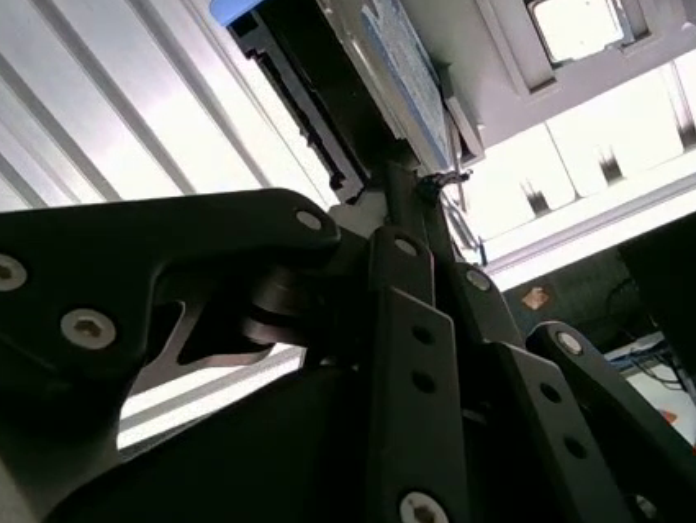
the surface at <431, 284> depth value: 4 inches
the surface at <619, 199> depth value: 13 inches
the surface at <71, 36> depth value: 12 inches
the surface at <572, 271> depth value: 52 inches
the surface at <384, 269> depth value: 4 inches
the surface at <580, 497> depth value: 3 inches
